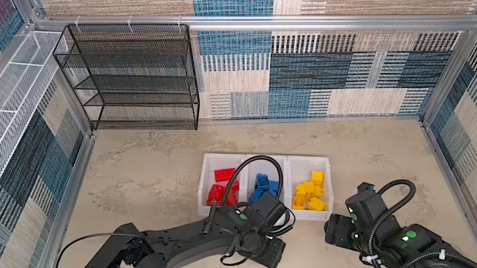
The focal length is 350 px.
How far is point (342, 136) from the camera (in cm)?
118.3
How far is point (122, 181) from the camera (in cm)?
107.5
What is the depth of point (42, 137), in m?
1.003
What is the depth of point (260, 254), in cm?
78.0
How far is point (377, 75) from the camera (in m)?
1.142
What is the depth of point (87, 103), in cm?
104.7
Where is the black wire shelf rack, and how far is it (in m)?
(125, 76), 1.118 m
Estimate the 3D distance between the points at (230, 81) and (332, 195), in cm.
48.9
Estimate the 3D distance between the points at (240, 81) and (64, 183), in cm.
64.6
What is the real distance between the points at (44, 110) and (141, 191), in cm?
35.7
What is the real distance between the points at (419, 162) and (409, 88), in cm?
25.6
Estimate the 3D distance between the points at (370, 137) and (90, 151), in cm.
93.4
